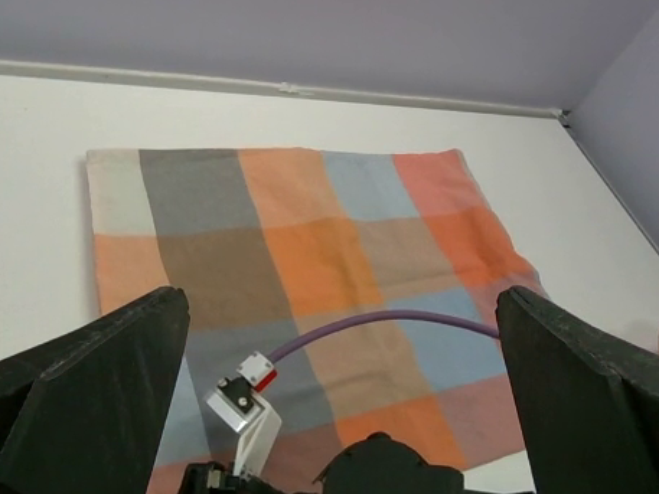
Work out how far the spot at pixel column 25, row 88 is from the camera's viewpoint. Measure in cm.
57.8 centimeters
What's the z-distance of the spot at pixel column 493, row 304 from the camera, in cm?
61.3 centimeters
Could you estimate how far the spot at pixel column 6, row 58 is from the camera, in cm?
60.8 centimeters
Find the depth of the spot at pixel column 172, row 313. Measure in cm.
14.2 centimeters
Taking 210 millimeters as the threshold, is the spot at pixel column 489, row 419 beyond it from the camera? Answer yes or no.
Yes
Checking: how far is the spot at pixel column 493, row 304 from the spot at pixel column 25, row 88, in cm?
53.6 centimeters
